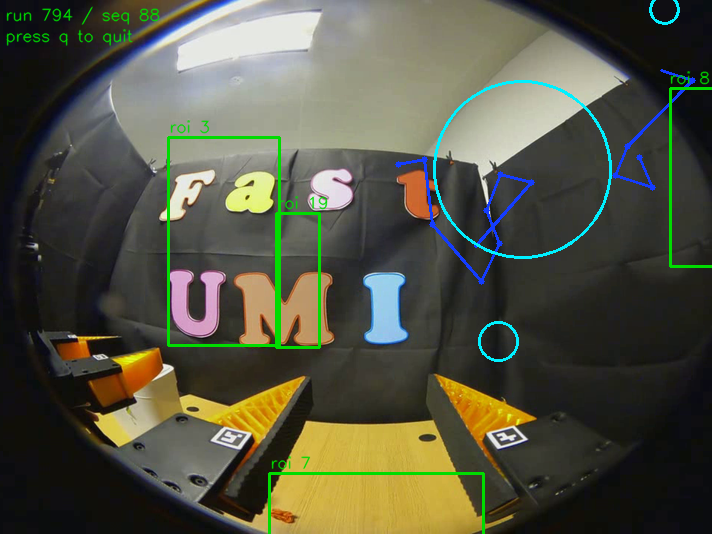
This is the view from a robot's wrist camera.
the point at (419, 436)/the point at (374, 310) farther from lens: The point at (374, 310)
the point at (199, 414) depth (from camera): 618 mm
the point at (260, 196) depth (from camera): 1033 mm
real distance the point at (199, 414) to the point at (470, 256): 1311 mm
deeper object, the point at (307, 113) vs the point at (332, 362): The point at (307, 113)
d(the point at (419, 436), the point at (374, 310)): 536 mm
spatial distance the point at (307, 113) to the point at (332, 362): 2366 mm
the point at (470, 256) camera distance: 923 mm
